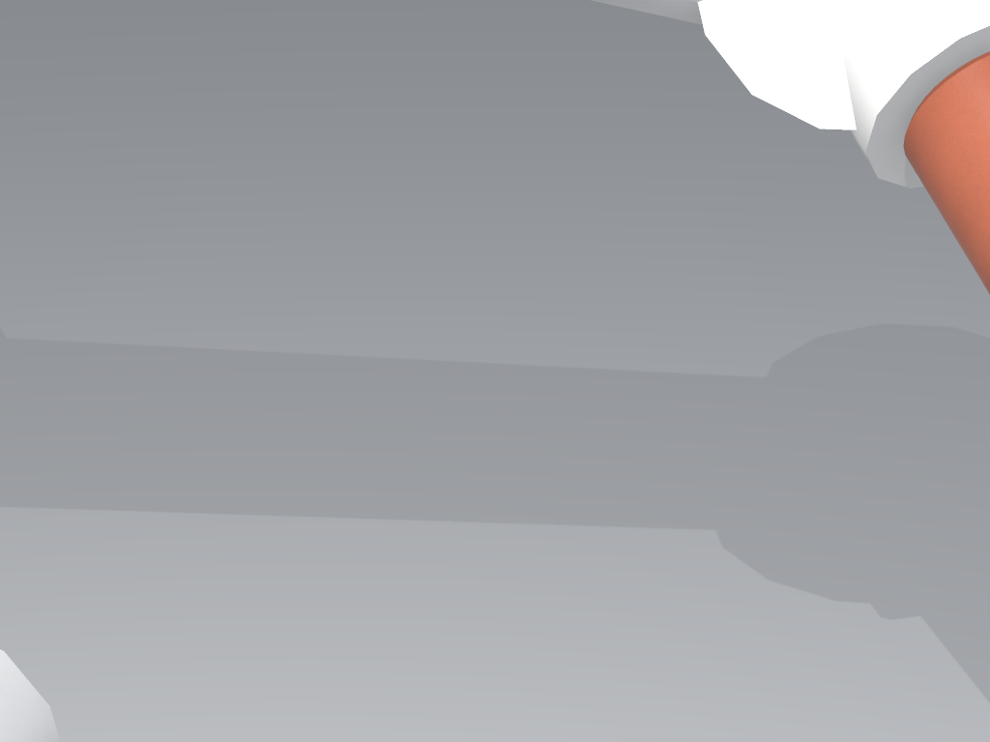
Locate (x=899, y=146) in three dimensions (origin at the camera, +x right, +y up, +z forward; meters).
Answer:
(0.121, 0.067, 0.875)

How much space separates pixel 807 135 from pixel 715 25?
1464mm

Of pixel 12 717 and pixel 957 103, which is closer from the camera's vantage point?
pixel 957 103

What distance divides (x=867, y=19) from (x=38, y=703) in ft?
1.10

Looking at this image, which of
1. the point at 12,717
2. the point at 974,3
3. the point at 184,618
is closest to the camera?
the point at 974,3

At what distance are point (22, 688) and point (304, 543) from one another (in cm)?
54.0

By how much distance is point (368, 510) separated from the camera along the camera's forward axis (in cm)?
150.4

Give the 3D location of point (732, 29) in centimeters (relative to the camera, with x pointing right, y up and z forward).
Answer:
(7.0, 10.1, 87.0)

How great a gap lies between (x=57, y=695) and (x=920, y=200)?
3.305 ft

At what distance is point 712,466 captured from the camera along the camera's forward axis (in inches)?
61.65

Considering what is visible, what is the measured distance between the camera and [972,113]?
842 millimetres

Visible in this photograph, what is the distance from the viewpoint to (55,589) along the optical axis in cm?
140.3

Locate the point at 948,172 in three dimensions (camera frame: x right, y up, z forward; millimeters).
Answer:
(131, 57, 847)

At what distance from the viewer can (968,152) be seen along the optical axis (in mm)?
841

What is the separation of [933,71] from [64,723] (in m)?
0.56

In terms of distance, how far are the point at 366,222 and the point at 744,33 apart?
1.21 meters

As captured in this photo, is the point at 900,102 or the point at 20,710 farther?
the point at 20,710

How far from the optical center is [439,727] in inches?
49.08

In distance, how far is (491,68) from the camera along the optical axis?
2587mm

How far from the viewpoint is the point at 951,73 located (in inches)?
33.52

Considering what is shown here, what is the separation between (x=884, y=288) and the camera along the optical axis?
1.90 metres

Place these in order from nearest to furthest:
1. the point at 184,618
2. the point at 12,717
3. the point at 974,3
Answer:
the point at 974,3, the point at 12,717, the point at 184,618
